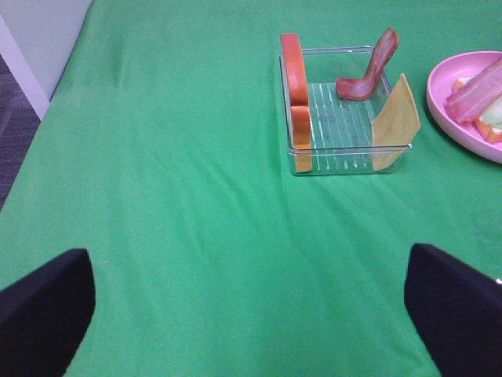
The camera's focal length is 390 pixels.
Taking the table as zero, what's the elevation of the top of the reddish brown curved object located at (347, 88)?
8.4 cm

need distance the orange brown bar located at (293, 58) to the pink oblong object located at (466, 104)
24.4 cm

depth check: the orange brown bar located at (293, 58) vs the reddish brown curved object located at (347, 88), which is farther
the reddish brown curved object

